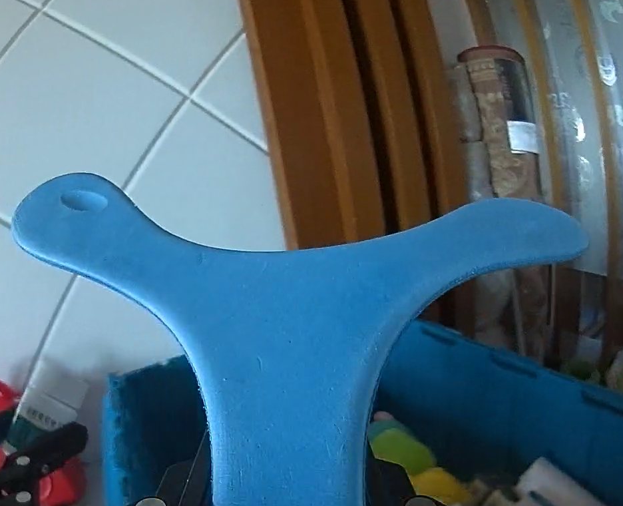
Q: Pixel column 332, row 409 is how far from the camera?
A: Roughly 8.9 centimeters.
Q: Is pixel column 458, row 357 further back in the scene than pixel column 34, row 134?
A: No.
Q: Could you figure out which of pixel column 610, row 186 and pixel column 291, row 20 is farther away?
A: Pixel column 610, row 186.
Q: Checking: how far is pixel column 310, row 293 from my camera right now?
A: Roughly 11.4 centimeters.
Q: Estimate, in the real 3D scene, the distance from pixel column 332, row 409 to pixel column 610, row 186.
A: Roughly 131.6 centimeters.
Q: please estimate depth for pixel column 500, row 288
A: Roughly 107.4 centimeters.
